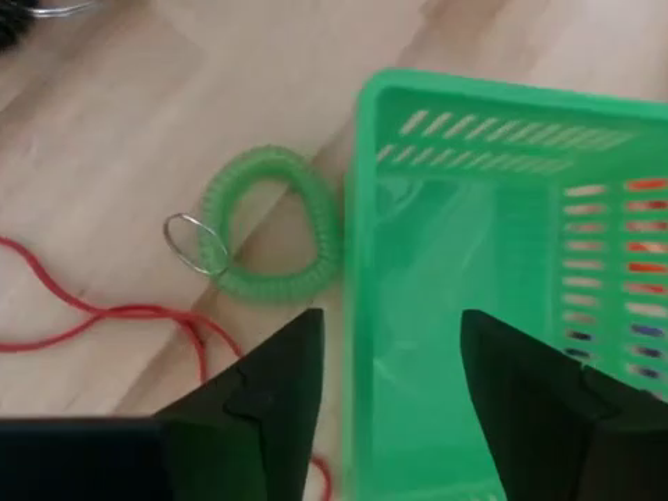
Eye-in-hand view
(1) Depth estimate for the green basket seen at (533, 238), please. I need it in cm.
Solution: 17.5 centimeters
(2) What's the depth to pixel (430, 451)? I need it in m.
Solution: 0.168 meters
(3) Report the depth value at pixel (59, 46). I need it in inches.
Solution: 5.4 inches
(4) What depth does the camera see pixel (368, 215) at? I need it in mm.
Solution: 103 millimeters
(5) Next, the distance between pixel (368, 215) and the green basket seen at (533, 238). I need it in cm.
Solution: 10.2 centimeters
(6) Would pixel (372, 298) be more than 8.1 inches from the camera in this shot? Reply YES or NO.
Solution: NO
